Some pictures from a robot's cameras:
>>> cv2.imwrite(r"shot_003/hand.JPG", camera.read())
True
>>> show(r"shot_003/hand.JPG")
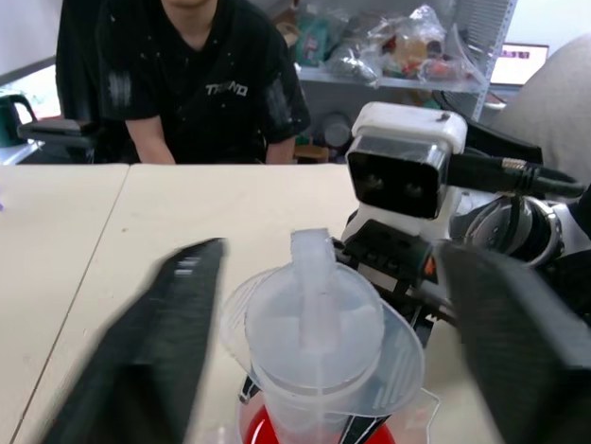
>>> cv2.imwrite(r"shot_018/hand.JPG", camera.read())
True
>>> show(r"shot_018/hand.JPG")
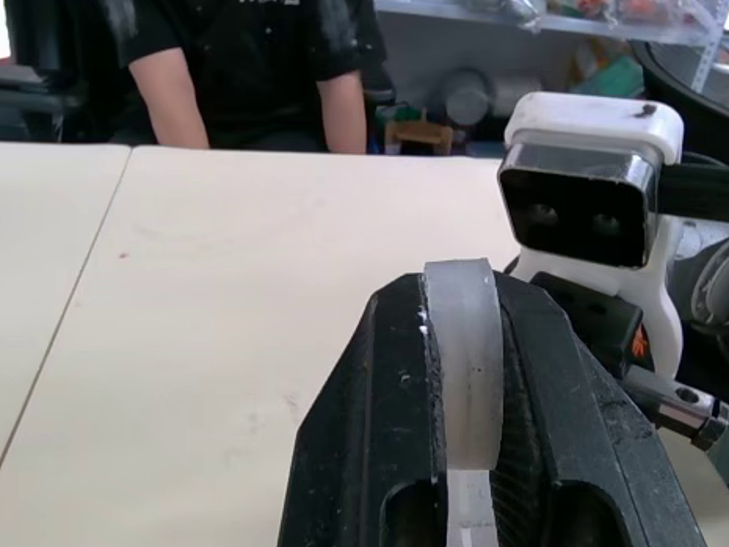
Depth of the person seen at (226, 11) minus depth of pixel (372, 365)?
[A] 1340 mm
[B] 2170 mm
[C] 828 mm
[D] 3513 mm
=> C
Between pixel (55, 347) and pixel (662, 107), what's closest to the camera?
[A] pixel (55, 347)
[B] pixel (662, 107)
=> B
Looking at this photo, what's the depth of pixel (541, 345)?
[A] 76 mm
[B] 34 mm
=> A
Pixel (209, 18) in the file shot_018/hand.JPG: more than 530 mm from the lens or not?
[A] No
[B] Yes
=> B
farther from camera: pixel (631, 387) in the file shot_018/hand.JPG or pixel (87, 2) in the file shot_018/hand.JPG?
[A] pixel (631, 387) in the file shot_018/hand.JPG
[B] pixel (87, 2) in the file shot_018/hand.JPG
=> B
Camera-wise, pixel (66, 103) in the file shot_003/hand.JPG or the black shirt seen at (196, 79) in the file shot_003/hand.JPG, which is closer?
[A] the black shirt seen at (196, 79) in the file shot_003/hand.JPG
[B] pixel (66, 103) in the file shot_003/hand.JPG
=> A
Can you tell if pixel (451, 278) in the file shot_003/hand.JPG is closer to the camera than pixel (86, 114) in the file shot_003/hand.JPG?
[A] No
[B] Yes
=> B
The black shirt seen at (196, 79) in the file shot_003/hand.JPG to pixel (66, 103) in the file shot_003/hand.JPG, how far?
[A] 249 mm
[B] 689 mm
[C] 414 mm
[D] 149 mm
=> C
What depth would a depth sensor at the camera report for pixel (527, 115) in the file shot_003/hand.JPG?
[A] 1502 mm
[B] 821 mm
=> B
